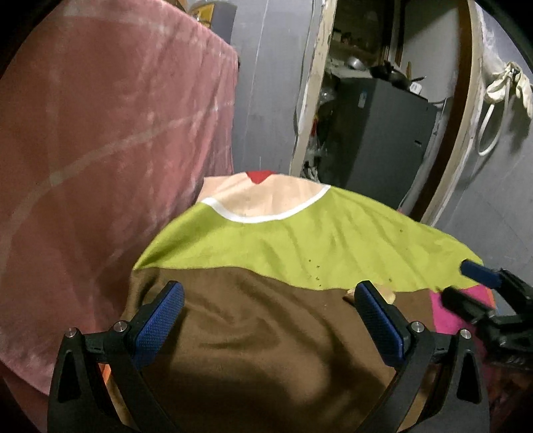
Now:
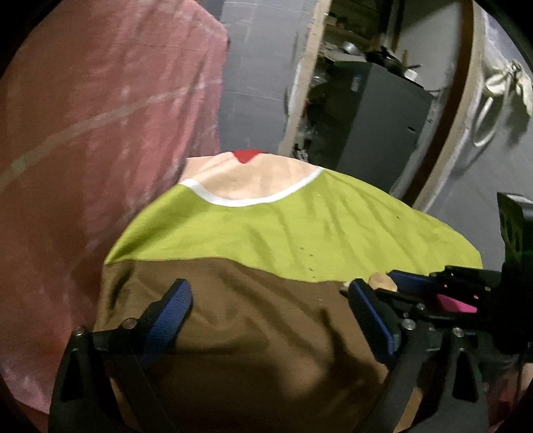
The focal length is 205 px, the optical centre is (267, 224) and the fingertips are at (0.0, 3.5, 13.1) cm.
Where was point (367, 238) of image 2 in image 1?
[370, 250]
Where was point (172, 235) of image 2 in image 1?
[194, 247]
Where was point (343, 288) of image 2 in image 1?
[346, 295]
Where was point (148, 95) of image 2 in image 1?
[169, 119]
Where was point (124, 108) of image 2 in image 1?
[149, 131]
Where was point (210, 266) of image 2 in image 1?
[227, 274]
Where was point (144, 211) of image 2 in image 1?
[169, 225]
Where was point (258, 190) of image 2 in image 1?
[270, 208]
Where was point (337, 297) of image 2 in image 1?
[342, 303]
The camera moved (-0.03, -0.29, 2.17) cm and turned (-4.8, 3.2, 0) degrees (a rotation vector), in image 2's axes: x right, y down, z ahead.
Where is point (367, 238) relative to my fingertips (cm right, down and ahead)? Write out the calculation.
In image 1: (370, 250)
Lens distortion: too large to triangulate
Depth ~ 20.4 cm
Right of the camera ~ 10.9 cm
Down from the camera ~ 1.5 cm
Offset = (right, down, depth) - fingertips = (10.9, 1.5, 20.4) - (0.0, 3.5, 13.1) = (10.9, -2.0, 7.3) cm
Between the fingers? no
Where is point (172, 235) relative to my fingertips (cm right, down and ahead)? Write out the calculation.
In image 1: (194, 247)
Lens distortion: small
Corrected for the turn = (194, 247) rotated by (4.8, -3.2, 0) degrees = (181, 230)
Shift in x = 181 - 172 = 9 px, too small to triangulate
Depth ~ 14.5 cm
Right of the camera ~ -7.3 cm
Down from the camera ~ 0.9 cm
Offset = (right, down, depth) - fingertips = (-7.3, 0.9, 14.5) - (0.0, 3.5, 13.1) = (-7.3, -2.6, 1.4) cm
Between the fingers? no
